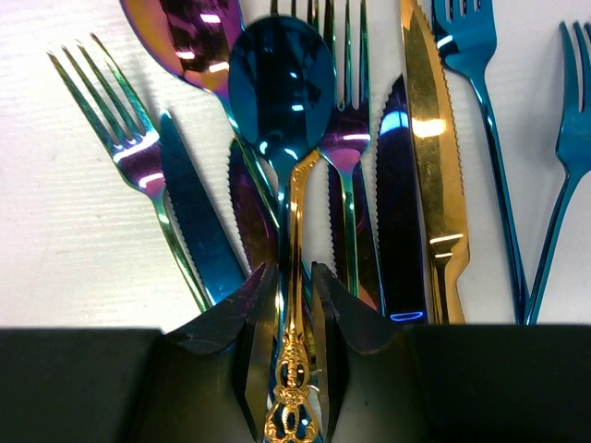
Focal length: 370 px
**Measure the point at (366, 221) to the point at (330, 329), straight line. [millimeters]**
82 mm

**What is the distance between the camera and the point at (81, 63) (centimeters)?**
14.3 cm

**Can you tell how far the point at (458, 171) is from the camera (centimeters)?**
15.0 cm

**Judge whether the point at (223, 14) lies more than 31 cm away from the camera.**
no

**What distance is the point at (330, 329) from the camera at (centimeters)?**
8.0 cm

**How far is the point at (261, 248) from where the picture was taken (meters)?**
0.155 m

